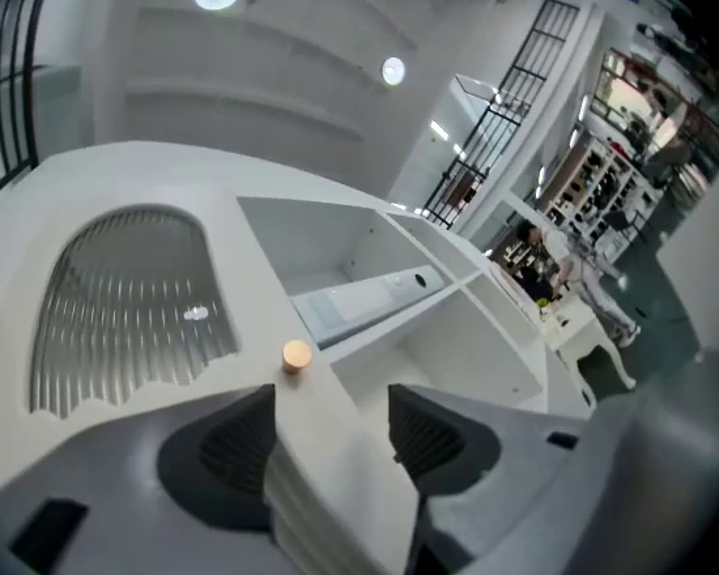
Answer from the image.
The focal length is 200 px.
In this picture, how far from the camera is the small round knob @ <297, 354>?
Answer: It's 12.4 centimetres away.
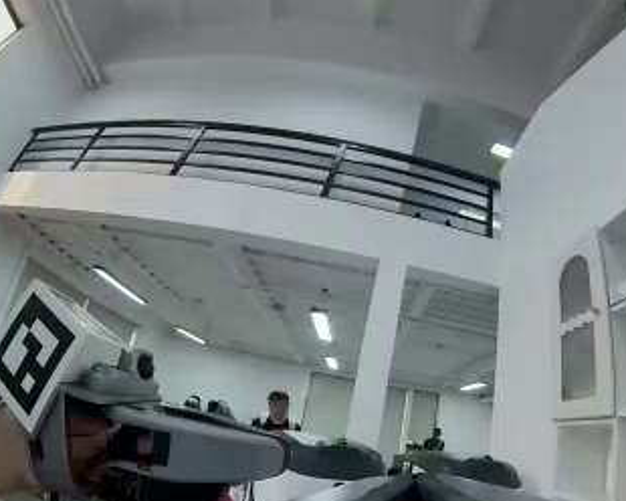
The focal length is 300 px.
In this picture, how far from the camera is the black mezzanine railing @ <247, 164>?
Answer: It's 324.9 centimetres away.
